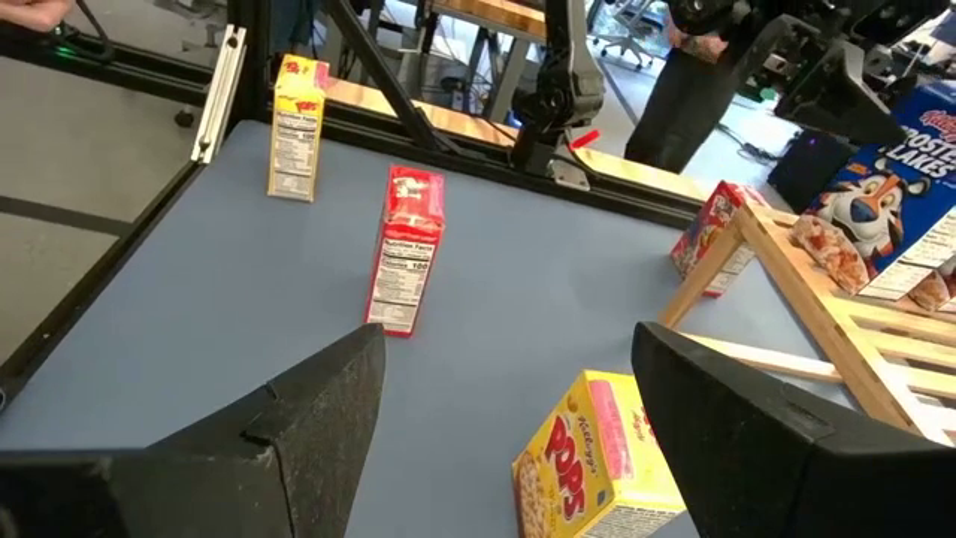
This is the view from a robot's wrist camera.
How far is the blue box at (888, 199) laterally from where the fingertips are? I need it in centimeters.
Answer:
For the blue box at (888, 199): 25.4 cm right.
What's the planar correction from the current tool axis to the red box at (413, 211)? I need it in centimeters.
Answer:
It's 5.4 cm left and 2.5 cm down in the gripper's frame.
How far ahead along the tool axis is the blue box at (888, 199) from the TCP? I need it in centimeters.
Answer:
Still 20.9 cm.
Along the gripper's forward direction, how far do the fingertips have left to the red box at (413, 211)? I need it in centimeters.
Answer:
About 23.6 cm along the axis.
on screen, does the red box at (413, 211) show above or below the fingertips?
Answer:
In the photo, the red box at (413, 211) is above the fingertips.
